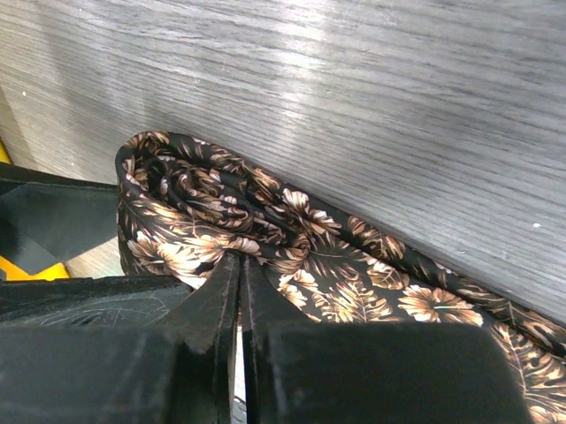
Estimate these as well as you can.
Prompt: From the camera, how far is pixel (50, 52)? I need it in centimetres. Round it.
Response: 16 cm

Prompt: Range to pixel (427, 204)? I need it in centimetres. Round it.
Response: 12 cm

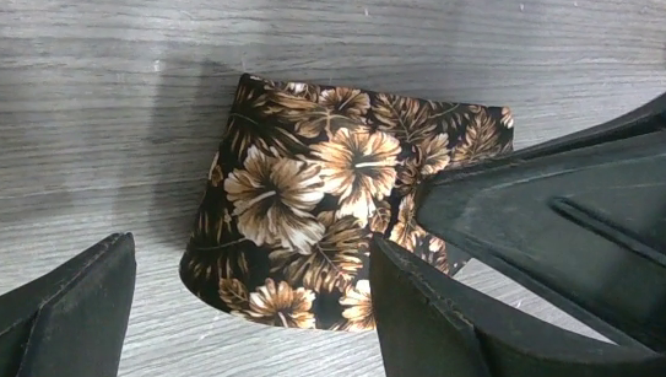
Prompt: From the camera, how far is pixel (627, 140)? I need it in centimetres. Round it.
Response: 15 cm

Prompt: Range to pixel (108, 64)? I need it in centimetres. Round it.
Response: 15 cm

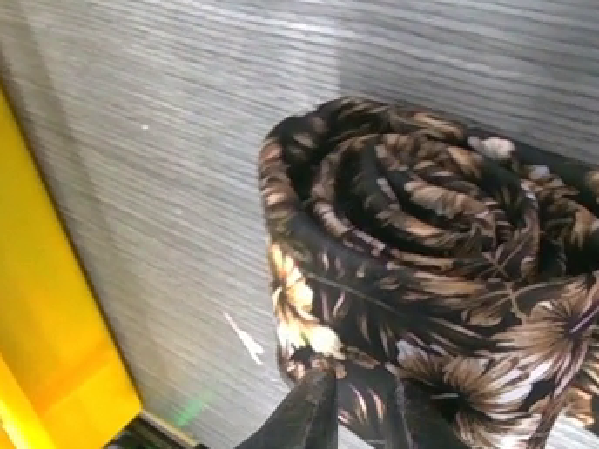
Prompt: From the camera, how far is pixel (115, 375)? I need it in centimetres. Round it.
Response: 36 cm

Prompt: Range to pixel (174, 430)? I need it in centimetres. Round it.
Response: 38 cm

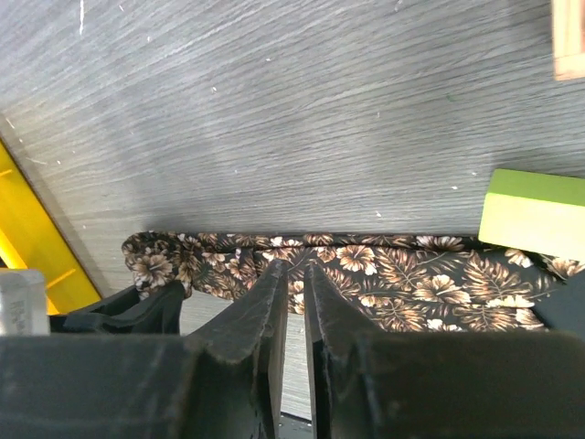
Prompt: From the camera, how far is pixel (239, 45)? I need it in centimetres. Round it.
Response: 21 cm

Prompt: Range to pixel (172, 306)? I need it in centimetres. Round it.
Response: 30 cm

